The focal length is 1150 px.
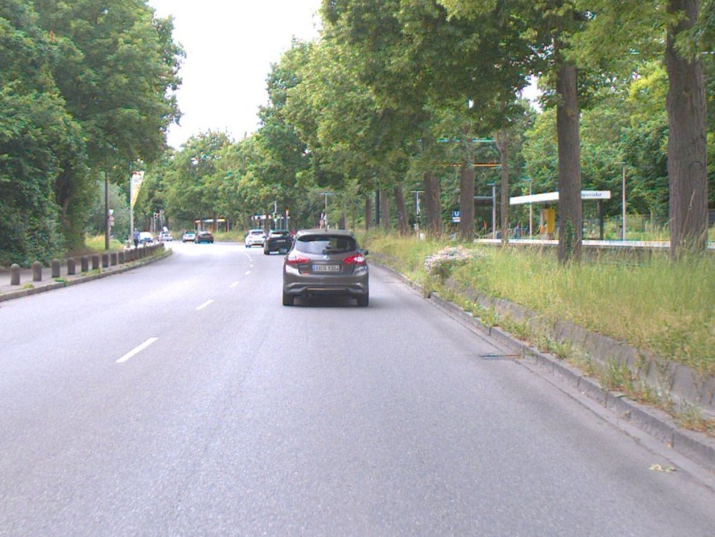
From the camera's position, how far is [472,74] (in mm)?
23802

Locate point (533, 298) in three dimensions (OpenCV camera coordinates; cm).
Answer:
(261, 42, 1722)

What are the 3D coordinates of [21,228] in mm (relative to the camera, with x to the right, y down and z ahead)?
(-12954, -1467, 44284)

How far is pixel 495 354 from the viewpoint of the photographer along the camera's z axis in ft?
49.2

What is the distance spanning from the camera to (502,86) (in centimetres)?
2434

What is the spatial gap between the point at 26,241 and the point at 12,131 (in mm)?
7343

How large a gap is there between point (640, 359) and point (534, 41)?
13435 mm

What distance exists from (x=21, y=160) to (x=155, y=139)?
18058 millimetres

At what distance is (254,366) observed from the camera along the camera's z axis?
13206 mm

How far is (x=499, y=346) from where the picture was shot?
51.9ft

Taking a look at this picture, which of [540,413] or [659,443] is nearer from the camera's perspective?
[659,443]

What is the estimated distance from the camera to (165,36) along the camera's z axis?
204ft

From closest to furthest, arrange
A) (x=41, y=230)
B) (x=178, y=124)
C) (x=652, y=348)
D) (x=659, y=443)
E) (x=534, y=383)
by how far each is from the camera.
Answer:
(x=659, y=443), (x=652, y=348), (x=534, y=383), (x=41, y=230), (x=178, y=124)

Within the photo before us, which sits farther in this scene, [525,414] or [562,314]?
[562,314]

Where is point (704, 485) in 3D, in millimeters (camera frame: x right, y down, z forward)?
(2140, 1276, 7212)

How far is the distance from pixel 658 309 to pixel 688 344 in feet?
4.56

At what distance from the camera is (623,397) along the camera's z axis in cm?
1019

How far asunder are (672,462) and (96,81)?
4700 cm

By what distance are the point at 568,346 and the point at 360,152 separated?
92.5 ft

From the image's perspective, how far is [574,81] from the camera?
2474cm

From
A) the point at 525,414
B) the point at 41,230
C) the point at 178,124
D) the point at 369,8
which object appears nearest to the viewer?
the point at 525,414

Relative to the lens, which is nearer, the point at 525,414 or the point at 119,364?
the point at 525,414

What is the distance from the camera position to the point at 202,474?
737 centimetres
